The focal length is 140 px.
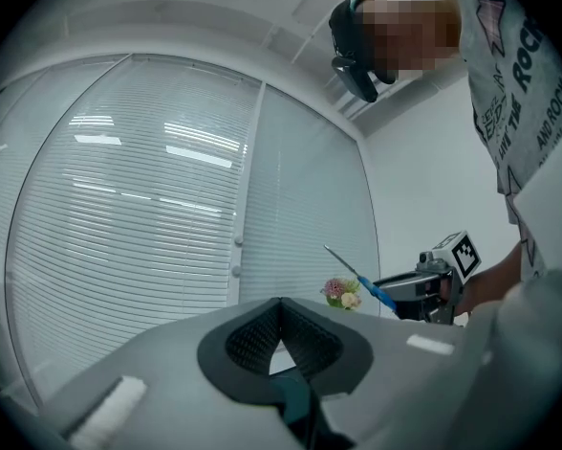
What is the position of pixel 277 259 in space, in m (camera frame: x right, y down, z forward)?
(-0.014, 0.148, 0.600)

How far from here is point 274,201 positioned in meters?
0.663

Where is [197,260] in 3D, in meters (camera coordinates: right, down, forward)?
(-0.289, 0.123, 0.450)

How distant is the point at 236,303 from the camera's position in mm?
460

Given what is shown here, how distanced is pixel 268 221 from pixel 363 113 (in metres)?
2.248

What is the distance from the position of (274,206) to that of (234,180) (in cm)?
20.9

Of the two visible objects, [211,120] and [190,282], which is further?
[211,120]

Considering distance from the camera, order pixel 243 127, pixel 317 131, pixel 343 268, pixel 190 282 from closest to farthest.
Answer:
pixel 190 282
pixel 243 127
pixel 343 268
pixel 317 131

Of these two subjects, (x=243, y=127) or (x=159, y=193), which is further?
(x=243, y=127)

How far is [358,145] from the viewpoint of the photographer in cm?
138.1

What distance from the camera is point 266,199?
64.3 cm

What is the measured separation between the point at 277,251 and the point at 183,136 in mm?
656

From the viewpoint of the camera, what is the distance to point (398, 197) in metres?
1.145

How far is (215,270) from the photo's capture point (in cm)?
47.1

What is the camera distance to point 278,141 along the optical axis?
777 mm

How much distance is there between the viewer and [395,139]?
1263 mm

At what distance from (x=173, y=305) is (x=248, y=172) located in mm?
590
